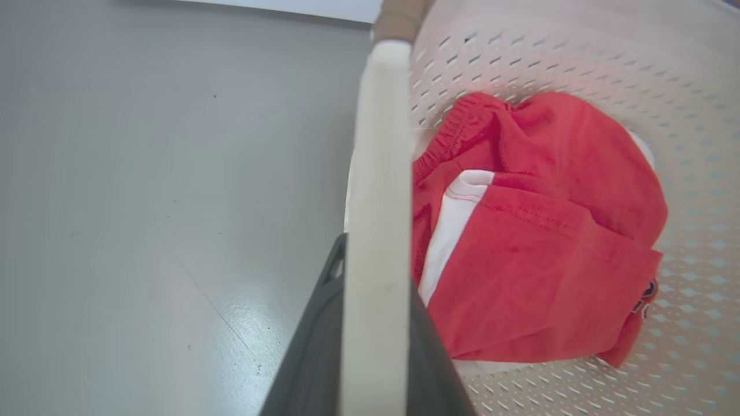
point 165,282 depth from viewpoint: 19.3 cm.
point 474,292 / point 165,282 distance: 20.4 cm.
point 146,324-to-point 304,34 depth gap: 6.4 cm.
